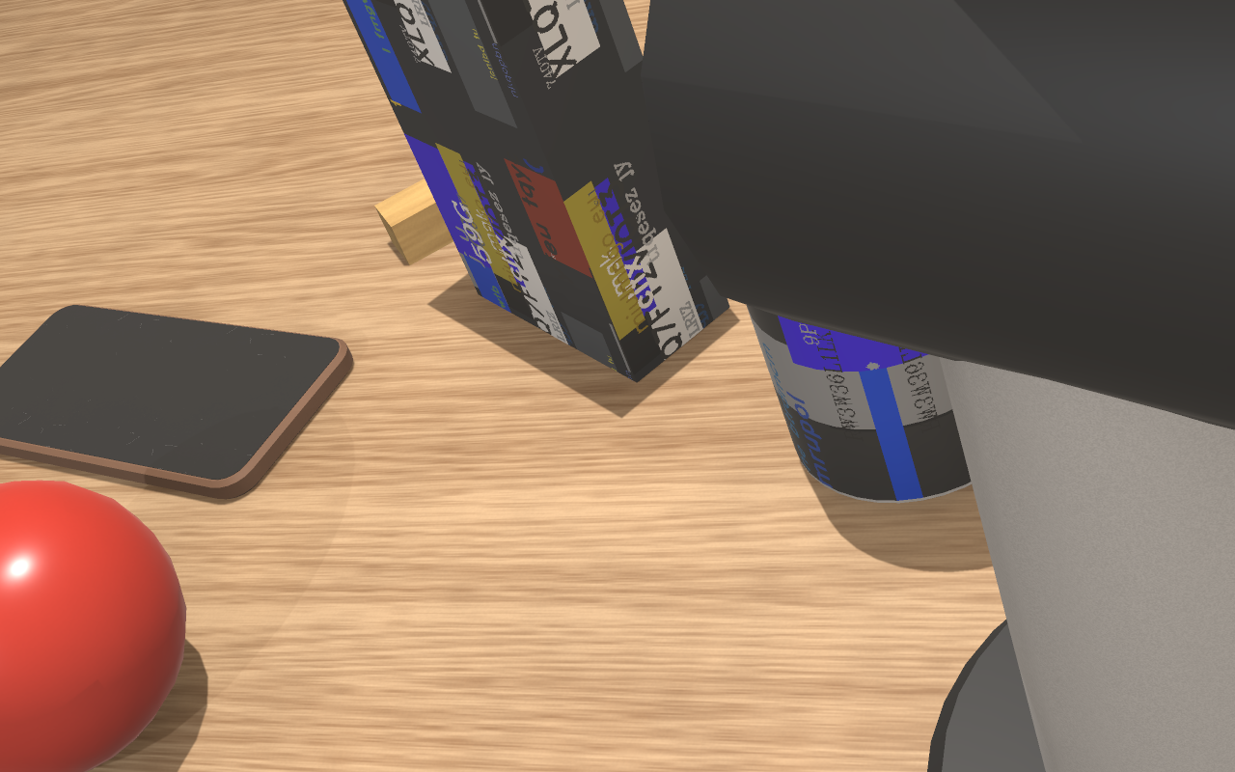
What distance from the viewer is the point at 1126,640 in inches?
10.62

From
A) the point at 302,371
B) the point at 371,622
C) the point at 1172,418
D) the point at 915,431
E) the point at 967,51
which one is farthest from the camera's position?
the point at 302,371

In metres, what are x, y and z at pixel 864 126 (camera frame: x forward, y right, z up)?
(0.216, 0.030, 0.032)

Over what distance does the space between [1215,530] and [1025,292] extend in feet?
0.190

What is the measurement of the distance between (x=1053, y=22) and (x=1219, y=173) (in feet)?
0.085

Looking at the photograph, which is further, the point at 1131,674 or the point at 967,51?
the point at 1131,674

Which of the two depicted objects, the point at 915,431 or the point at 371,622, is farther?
the point at 371,622

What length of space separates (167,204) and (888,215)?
1.737 ft

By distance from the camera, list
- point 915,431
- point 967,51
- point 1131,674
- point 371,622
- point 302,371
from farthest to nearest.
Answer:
point 302,371
point 371,622
point 915,431
point 1131,674
point 967,51

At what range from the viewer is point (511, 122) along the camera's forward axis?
0.478 m

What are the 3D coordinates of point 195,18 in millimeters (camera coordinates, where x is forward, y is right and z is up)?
(831, -199, 173)

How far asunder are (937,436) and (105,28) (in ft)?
1.847

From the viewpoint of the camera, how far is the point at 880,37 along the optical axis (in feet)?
0.698

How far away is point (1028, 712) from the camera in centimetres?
35.5

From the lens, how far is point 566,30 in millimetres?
465

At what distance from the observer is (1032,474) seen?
257 millimetres

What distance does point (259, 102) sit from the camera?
2.443ft

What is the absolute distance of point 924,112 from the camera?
0.210 m

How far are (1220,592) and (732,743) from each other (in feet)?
0.591

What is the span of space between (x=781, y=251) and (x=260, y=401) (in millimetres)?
355

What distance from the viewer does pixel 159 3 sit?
33.78 inches

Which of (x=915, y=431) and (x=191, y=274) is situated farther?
(x=191, y=274)

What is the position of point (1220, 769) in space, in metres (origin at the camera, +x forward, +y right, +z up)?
(0.283, 0.096, -0.061)
